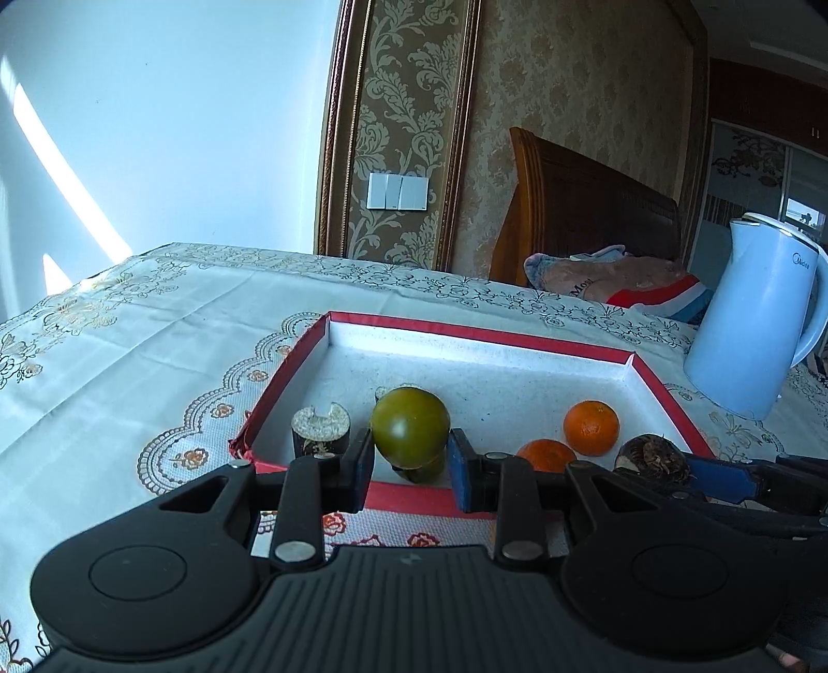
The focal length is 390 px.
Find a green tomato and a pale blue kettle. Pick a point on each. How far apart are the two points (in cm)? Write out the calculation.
Green tomato: pixel (409, 419), depth ≈ 14.5 cm
Pale blue kettle: pixel (734, 367), depth ≈ 33.0 cm
Gap across the image ≈ 37.6 cm
Depth gap = 33.0 - 14.5 = 18.5 cm
Total distance = √(gap across the image² + depth gap²) = √(37.6² + 18.5²) = 41.9 cm
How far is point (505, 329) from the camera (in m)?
0.453
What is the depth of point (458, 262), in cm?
119.1
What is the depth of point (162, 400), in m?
0.254
